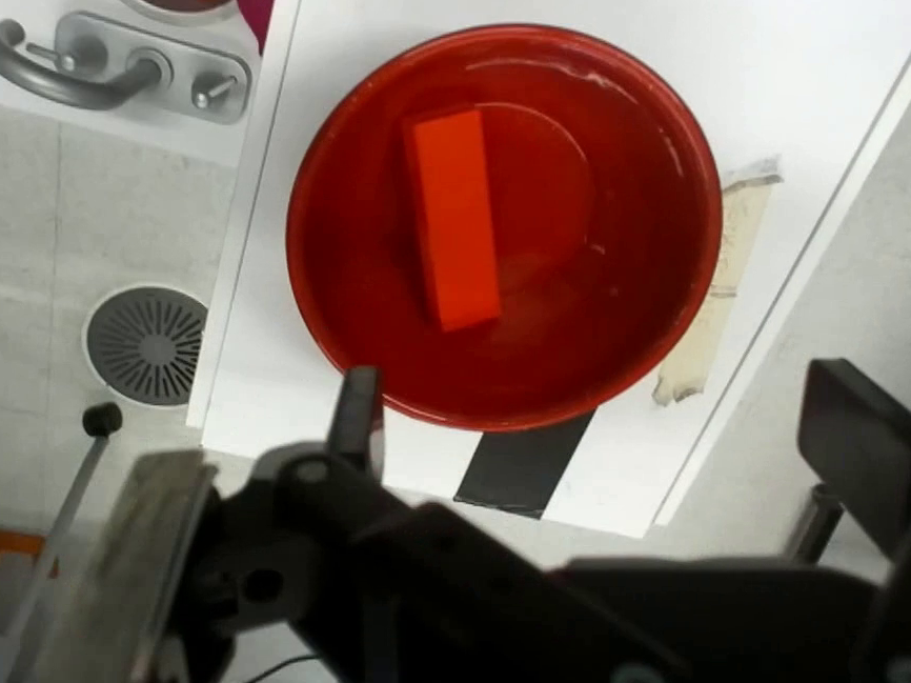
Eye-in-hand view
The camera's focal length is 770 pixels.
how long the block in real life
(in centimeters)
8.5 cm
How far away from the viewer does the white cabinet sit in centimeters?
30.4 cm
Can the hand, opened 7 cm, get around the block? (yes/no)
yes
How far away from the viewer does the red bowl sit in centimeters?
30.3 cm
